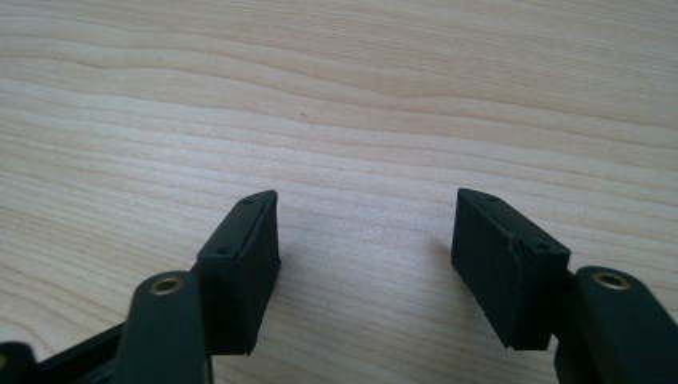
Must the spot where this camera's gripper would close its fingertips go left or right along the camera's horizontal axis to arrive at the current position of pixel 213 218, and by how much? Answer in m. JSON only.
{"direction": "left", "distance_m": 0.051}

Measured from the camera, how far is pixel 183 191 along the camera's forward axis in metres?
0.122

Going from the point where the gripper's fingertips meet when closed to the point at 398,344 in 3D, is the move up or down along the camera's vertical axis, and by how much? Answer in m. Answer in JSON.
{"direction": "down", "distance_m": 0.036}

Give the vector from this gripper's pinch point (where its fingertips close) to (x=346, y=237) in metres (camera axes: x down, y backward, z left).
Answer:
(0.008, -0.001, 0.006)

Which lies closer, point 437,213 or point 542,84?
point 437,213

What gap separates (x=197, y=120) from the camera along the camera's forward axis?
0.138 m

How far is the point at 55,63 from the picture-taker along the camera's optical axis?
0.511 feet

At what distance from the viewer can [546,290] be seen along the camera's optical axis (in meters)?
0.065

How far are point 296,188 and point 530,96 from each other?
0.347 feet

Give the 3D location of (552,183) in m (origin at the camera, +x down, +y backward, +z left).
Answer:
(-0.003, -0.124, -0.077)

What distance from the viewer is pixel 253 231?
0.074m

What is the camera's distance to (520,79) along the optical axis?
0.152 metres

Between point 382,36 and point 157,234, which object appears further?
point 382,36

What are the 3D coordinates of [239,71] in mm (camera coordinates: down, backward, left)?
(-53, -153, 44)

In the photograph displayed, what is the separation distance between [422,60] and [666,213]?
4.22 inches

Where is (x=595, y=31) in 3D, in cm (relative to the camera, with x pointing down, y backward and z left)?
(-7.9, -16.9, -12.6)

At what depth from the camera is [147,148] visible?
0.131 meters

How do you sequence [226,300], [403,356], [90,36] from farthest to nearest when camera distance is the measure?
[90,36], [403,356], [226,300]

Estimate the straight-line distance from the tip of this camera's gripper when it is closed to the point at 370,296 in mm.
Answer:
26

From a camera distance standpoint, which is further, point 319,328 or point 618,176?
point 618,176

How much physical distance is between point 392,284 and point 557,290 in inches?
1.91

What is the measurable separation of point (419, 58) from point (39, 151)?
159mm

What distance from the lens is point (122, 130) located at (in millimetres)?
136

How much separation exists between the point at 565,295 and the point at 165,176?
0.405 ft

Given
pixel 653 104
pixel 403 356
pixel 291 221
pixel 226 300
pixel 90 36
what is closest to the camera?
pixel 226 300

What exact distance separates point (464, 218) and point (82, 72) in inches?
6.68

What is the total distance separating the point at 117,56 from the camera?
158 mm
